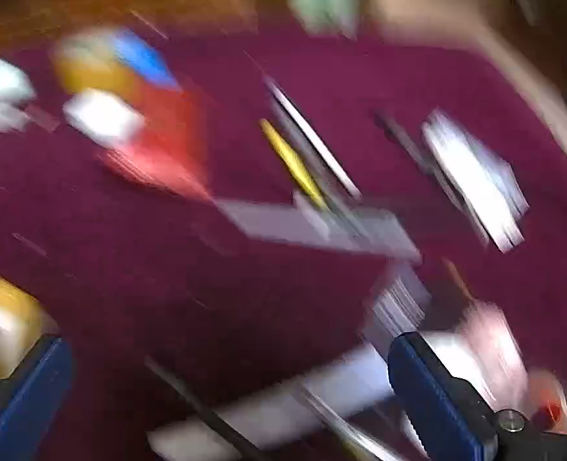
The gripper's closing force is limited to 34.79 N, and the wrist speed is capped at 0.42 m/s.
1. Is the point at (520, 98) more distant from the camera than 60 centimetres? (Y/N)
N.
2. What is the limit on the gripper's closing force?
34.79 N
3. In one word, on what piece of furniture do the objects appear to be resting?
Table
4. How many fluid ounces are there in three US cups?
24 US fluid ounces
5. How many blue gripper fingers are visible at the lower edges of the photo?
There are two blue gripper fingers visible.
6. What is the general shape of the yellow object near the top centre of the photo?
Long and thin
